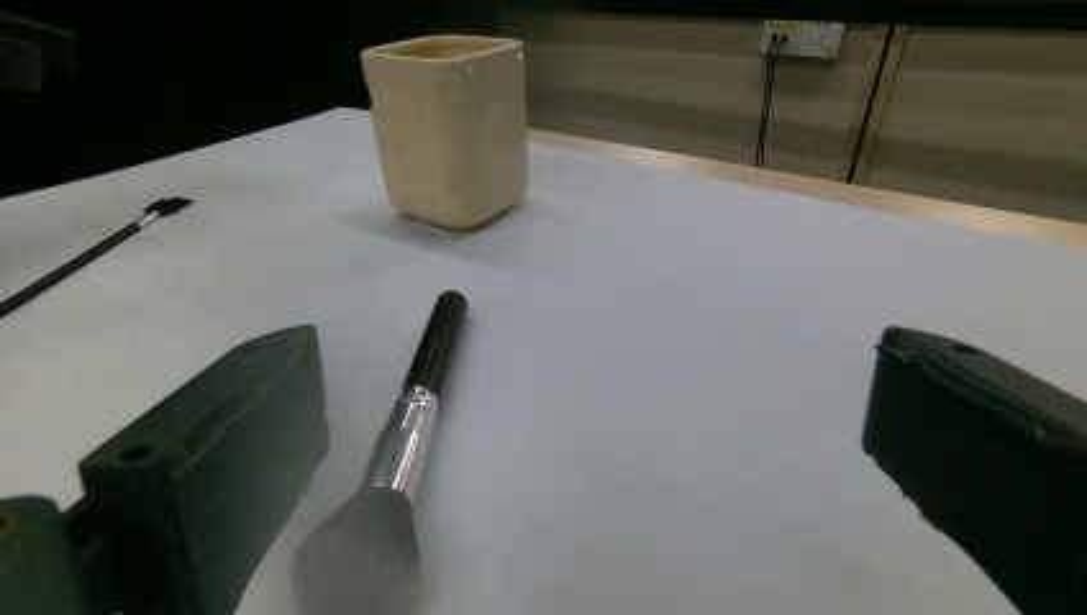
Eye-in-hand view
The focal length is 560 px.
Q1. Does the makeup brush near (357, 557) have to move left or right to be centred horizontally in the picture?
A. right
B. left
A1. A

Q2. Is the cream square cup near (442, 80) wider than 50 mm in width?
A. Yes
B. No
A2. A

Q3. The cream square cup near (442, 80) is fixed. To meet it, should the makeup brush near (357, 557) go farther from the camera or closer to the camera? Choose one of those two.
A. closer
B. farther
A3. B

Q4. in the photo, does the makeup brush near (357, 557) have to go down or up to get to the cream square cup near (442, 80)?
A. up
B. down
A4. A

